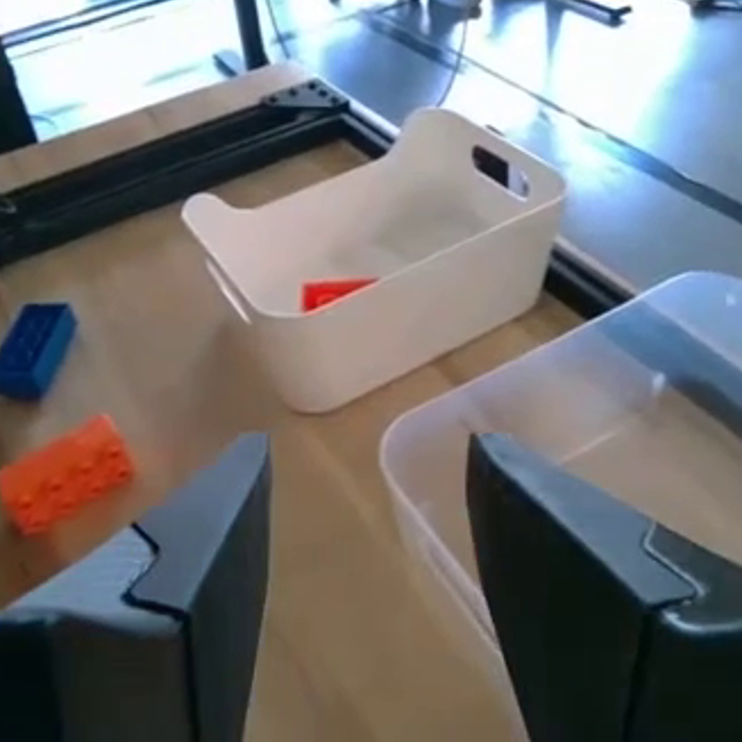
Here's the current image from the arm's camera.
planar gripper move to the orange block @ (57, 477)	Left: 136 millimeters; down: 140 millimeters.
lateral correction for the blue block @ (28, 359)	Left: 180 millimeters.
forward fingertip travel left to the orange block @ (57, 477)	224 millimeters.
